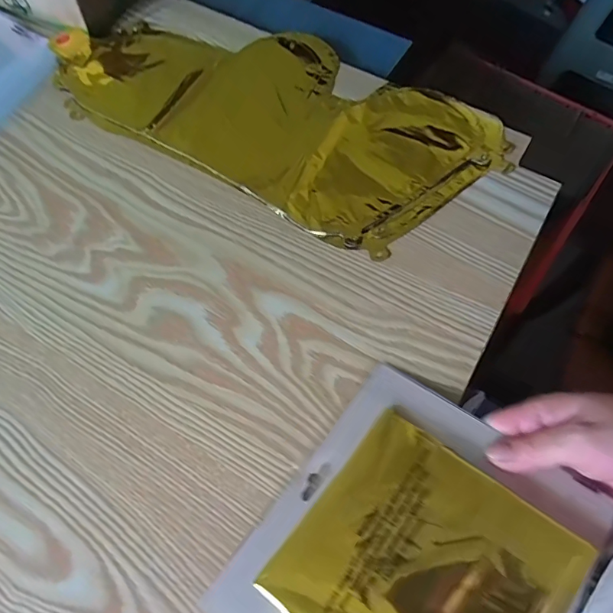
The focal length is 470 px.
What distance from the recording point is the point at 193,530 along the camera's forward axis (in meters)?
0.301

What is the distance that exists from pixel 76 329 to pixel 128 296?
0.046 metres

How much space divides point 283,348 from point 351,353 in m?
0.051

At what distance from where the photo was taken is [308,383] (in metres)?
0.345

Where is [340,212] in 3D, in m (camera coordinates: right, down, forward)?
(0.029, -0.081, 0.408)

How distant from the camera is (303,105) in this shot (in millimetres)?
470

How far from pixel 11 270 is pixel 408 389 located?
331 mm

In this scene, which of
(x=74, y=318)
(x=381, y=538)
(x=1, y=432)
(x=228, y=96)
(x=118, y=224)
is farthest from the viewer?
(x=228, y=96)

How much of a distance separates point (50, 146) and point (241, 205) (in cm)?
20.0

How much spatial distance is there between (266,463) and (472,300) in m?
0.202

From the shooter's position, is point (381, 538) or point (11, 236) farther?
point (11, 236)

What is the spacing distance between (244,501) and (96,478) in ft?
0.329

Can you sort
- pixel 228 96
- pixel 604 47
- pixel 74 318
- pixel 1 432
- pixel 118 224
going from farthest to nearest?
pixel 604 47 > pixel 228 96 > pixel 118 224 > pixel 74 318 > pixel 1 432

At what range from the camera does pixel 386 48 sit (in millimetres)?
563

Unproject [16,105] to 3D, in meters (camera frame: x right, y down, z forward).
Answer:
(-0.291, -0.201, 0.475)

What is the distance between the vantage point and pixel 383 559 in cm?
27.0

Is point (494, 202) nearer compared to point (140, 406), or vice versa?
point (140, 406)

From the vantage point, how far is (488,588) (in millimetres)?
263

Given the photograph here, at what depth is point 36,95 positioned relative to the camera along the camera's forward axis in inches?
18.95

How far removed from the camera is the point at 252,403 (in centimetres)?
33.8

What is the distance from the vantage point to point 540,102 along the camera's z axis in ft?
2.850

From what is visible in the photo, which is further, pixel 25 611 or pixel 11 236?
pixel 11 236

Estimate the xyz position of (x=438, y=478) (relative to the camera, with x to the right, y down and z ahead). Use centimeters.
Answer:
(8.0, 10.5, 28.9)
